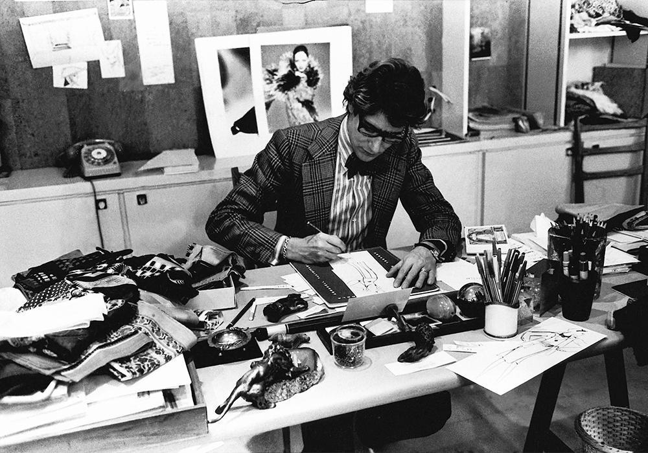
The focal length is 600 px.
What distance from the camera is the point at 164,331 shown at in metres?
1.38

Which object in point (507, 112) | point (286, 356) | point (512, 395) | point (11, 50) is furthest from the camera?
point (507, 112)

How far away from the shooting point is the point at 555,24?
361 centimetres

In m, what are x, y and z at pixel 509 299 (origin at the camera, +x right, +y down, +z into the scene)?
(0.47, 0.19, 1.52)

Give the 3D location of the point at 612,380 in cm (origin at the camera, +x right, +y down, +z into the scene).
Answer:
(101, 54, 210)

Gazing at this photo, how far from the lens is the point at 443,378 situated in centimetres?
135

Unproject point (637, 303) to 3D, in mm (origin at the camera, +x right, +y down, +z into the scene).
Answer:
(819, 200, 1562)

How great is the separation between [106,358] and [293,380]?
1.31 feet

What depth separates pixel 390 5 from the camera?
3646 millimetres

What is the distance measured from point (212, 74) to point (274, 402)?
2.46 metres

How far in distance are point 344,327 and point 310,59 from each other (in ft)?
7.53

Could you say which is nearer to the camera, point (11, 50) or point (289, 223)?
point (289, 223)

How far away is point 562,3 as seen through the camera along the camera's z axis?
354cm

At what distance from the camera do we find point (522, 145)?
359 cm

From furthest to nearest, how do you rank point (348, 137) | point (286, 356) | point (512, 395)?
1. point (512, 395)
2. point (348, 137)
3. point (286, 356)

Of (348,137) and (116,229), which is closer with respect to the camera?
(348,137)

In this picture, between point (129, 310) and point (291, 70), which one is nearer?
point (129, 310)

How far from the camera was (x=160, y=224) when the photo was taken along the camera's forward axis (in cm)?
314

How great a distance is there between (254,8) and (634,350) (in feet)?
8.99

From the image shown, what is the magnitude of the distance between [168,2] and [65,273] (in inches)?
86.5

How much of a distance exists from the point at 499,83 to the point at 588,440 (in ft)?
9.41

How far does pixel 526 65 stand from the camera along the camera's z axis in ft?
13.0

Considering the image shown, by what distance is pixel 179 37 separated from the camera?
3.37 meters
